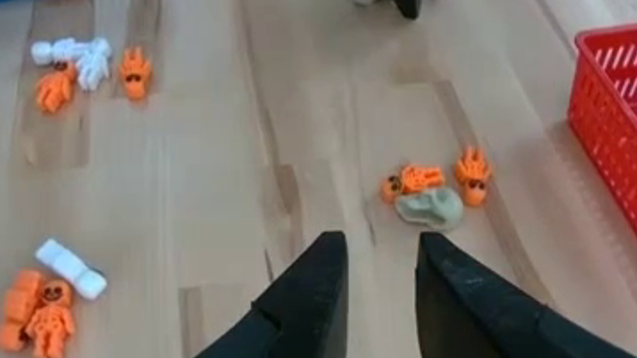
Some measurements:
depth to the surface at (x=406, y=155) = 32.9 centimetres
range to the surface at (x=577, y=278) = 28.8 centimetres
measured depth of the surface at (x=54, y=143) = 32.9 centimetres
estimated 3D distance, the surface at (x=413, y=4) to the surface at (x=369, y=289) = 19.7 centimetres
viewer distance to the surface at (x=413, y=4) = 37.9 centimetres
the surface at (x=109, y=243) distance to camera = 29.5 centimetres
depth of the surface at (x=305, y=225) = 30.3 centimetres
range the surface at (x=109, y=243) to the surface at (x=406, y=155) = 16.5 centimetres
